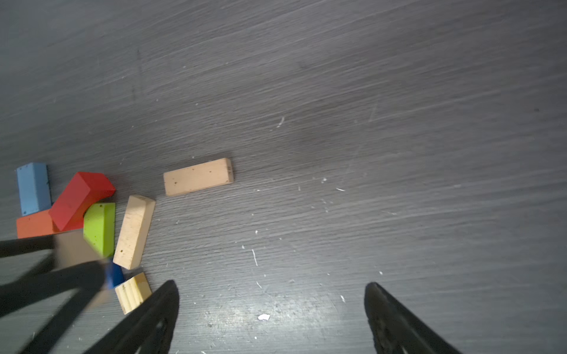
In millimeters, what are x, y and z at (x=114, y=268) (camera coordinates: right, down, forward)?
(-187, 101, 233)

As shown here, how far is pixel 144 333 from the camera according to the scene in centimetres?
7.0

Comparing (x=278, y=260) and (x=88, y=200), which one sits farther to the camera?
(x=88, y=200)

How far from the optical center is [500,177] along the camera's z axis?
0.548 feet

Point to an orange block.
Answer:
(33, 225)

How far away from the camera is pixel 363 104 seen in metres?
0.19

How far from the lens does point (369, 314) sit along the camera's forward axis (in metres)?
0.08

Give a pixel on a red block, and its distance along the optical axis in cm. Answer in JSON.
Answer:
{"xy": [81, 199], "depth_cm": 22.1}

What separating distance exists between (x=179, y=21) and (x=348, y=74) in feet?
0.67

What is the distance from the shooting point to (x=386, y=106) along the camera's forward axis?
0.612 ft

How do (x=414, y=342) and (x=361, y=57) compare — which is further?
(x=361, y=57)

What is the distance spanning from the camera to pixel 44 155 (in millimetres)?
274

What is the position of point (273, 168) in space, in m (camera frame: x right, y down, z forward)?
(0.000, -0.008, 0.207)

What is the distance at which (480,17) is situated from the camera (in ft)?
0.57

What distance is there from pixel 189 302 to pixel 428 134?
29.1cm

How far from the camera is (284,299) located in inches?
7.90

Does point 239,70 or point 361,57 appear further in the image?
point 239,70

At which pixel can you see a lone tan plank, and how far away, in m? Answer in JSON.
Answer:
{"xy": [198, 177], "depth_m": 0.209}

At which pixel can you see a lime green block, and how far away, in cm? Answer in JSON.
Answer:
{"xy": [99, 228], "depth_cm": 23.2}

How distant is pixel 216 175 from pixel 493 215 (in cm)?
25.0

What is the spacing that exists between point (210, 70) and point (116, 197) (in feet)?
0.61
